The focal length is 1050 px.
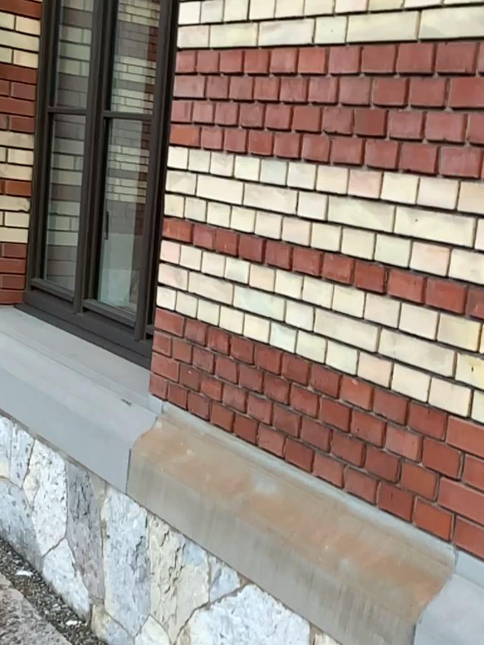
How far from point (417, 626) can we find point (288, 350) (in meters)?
0.84

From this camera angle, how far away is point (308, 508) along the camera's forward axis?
101 inches

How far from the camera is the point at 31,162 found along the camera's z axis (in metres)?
4.90

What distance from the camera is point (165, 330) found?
330cm

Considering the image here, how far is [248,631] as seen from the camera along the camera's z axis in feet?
9.01

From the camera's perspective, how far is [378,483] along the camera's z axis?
2.43 metres

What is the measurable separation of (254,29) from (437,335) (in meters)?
1.09

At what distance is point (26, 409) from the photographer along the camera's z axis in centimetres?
404

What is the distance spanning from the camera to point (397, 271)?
2.37 m

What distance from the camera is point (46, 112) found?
486cm

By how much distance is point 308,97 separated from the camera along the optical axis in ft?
8.71

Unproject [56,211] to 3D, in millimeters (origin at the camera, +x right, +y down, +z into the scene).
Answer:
(-850, -508, 4940)

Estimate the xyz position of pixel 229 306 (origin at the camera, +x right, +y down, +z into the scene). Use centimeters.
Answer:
(-3, -5, 298)

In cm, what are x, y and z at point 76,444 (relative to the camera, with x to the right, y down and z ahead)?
(-58, 43, 370)
